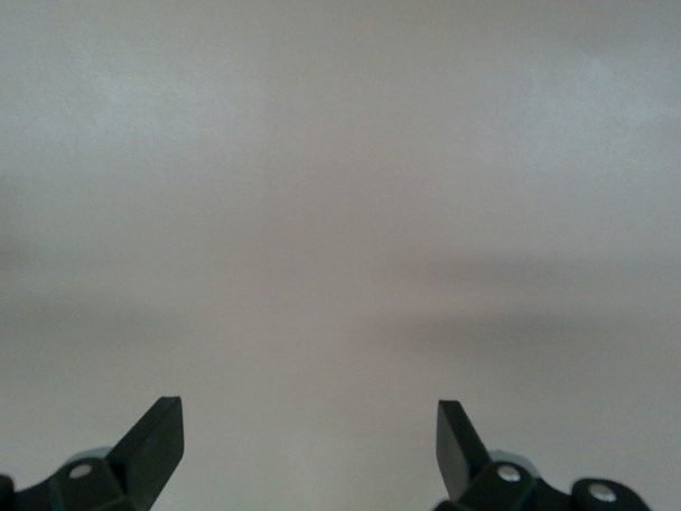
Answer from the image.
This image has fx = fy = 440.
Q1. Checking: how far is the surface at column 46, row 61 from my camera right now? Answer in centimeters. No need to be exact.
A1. 46

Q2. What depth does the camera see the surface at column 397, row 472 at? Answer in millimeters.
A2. 563

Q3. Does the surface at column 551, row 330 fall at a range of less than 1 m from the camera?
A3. yes

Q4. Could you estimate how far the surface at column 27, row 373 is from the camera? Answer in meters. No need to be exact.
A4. 0.53

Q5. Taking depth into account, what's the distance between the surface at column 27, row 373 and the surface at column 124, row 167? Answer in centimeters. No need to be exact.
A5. 29

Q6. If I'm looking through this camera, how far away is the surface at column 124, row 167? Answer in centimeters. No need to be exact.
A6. 49

